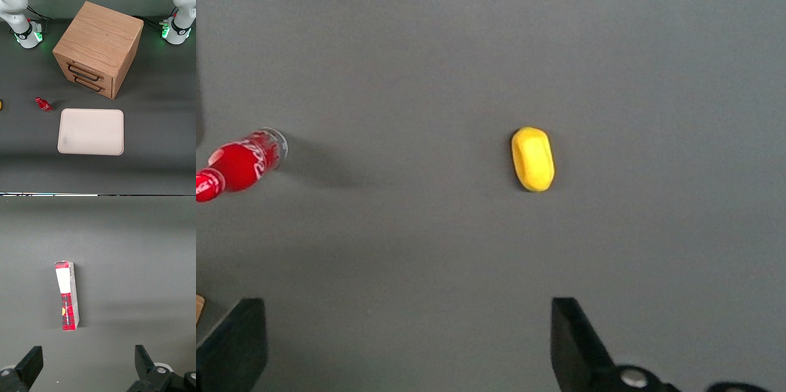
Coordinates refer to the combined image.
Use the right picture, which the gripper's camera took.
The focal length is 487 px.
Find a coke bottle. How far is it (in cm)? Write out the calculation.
Pixel: (236, 166)
Opposite edges: (227, 143), (246, 188)
Size in the image = sqrt((246 - 227)^2 + (188 - 143)^2) = 49 px
True size: about 5.2 cm
Depth = focal length * true size / size in the image = 487 * 5.2 / 49 = 51.7 cm
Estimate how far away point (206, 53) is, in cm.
59.4
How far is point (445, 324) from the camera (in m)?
0.67
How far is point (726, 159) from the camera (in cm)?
63.7
